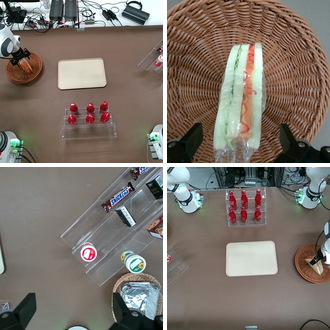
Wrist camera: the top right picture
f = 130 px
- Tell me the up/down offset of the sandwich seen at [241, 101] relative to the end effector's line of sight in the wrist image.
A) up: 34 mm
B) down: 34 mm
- A) up: 34 mm
